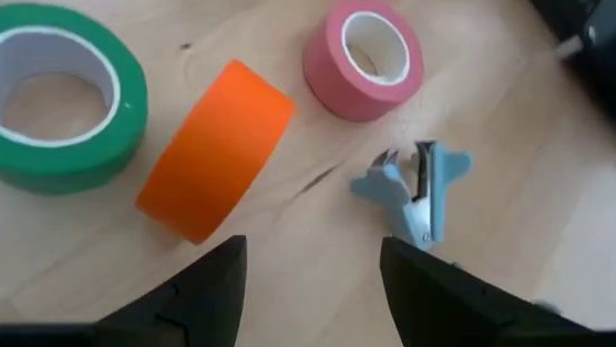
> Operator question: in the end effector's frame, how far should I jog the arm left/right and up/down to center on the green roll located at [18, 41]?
98 mm left / 61 mm up
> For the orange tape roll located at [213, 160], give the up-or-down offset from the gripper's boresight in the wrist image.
30 mm up
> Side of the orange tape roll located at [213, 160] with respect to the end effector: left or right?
Left
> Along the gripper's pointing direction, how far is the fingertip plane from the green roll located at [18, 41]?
31 mm
